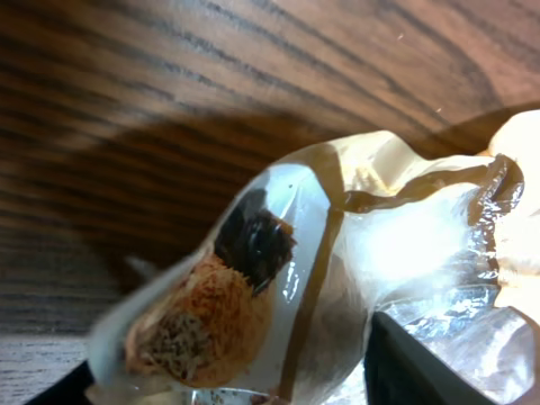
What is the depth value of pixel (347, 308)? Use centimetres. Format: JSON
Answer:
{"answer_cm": 8.3}
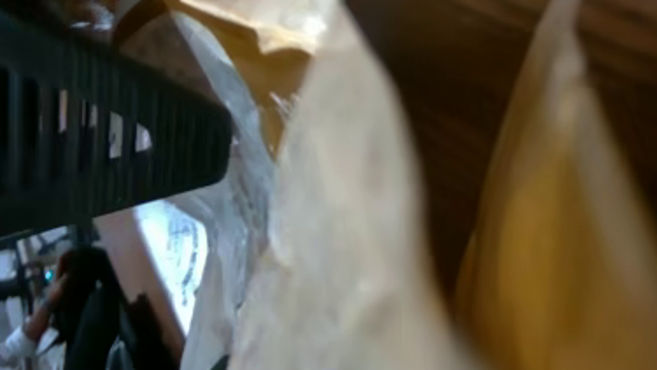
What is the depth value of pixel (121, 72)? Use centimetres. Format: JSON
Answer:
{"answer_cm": 10.2}
